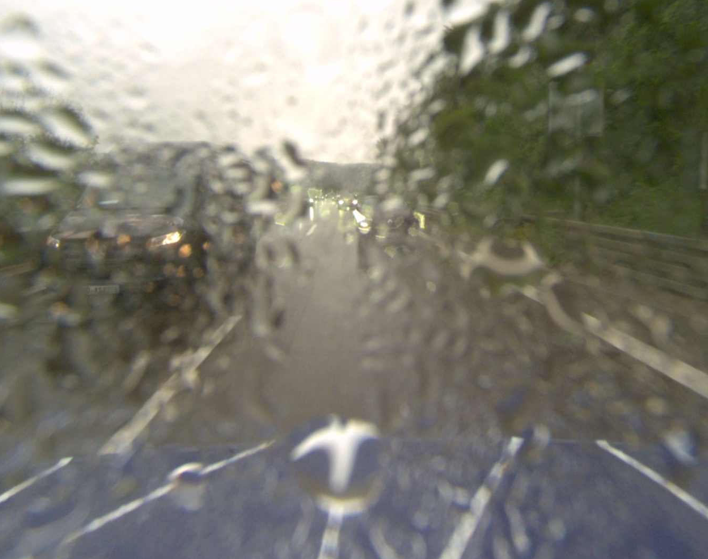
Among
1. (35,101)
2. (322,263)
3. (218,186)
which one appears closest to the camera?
(218,186)

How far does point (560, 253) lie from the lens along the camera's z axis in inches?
355

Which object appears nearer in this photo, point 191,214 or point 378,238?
point 191,214

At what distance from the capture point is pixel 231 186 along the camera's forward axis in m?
9.43

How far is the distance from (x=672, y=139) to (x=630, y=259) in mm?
9016

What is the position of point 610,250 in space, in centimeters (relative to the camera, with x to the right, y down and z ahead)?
(384, -47, 722)

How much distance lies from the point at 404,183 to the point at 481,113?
46.1ft

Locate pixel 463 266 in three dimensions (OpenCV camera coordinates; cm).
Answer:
(233, -33, 1036)

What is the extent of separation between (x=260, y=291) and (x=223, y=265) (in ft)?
2.65

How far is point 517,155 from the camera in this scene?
59.9 feet

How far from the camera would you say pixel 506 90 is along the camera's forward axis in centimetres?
2686

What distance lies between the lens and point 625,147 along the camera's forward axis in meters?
12.5

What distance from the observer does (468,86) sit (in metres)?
38.7

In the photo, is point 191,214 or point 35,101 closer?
point 191,214

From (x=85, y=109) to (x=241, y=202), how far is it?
91.1 ft

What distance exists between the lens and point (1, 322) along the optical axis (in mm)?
6955

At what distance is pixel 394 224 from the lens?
15.1 m

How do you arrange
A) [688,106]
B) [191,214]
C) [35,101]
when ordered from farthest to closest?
[35,101] > [688,106] > [191,214]

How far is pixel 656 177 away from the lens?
12435 mm

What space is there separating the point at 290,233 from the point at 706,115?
14.2 metres

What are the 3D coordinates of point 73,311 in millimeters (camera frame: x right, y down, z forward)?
(-3988, 413, 7022)

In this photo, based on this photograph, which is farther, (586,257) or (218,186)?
(218,186)

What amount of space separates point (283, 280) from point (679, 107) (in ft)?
40.7
